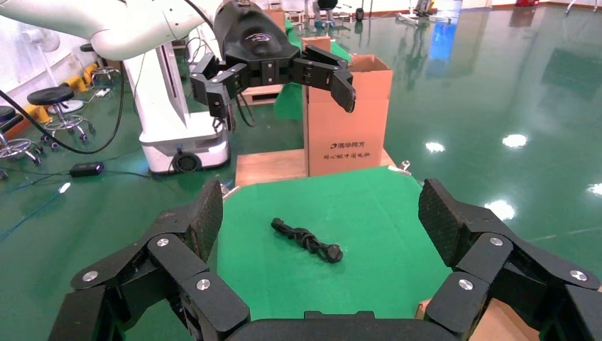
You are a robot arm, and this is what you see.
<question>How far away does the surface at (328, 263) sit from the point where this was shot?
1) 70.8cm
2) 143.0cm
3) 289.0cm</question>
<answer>1</answer>
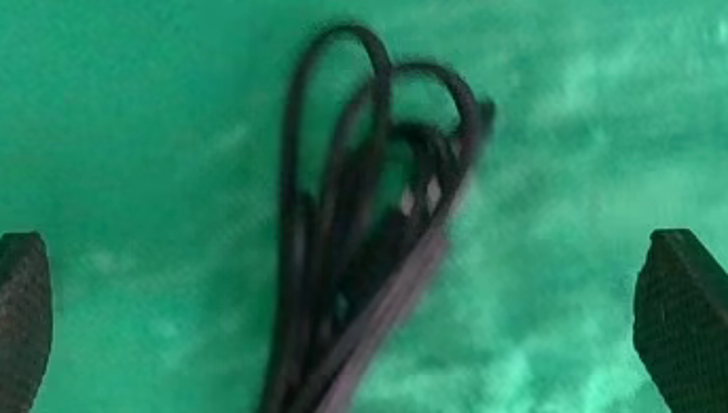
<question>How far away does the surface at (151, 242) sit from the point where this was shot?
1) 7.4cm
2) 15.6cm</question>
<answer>2</answer>
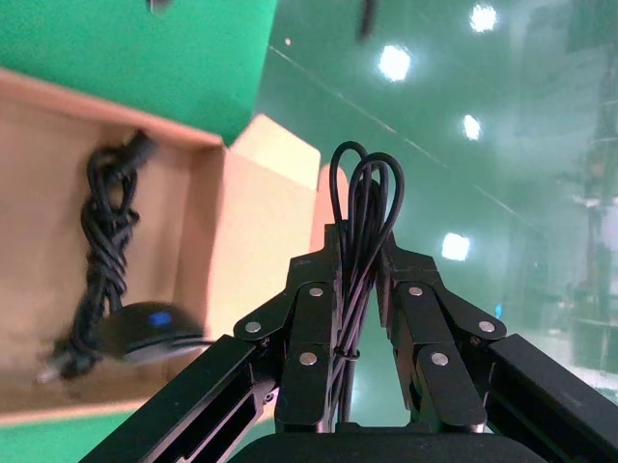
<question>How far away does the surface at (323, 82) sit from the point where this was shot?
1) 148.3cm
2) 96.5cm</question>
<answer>1</answer>
